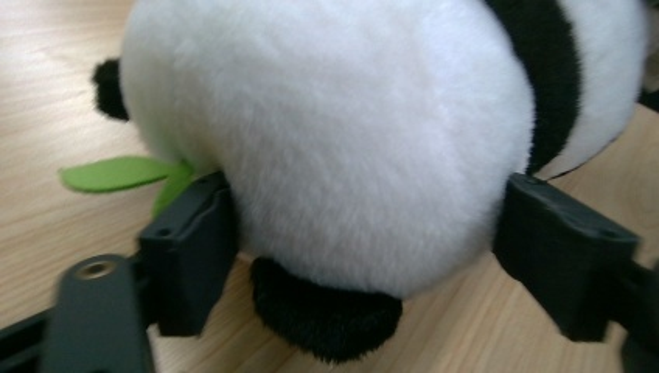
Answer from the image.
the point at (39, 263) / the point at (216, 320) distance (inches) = 2.6
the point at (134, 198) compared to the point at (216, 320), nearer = point at (216, 320)
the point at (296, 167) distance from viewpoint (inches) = 2.8
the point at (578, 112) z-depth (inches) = 3.9
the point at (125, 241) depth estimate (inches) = 5.1
